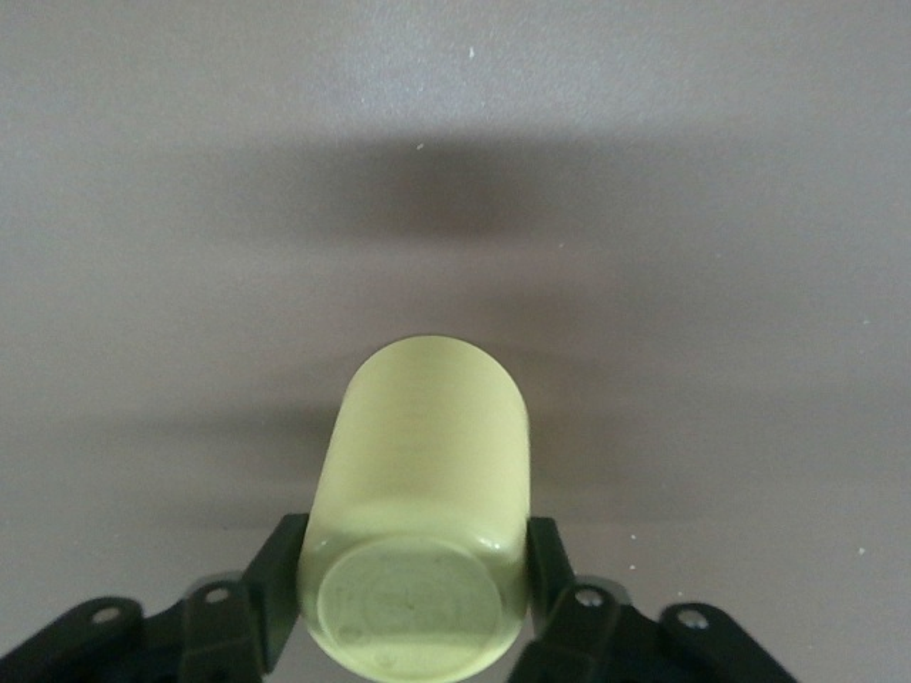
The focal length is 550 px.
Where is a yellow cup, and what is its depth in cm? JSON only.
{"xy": [413, 589], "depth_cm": 12.7}
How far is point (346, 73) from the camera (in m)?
0.165
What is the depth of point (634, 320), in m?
0.188
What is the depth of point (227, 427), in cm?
20.7
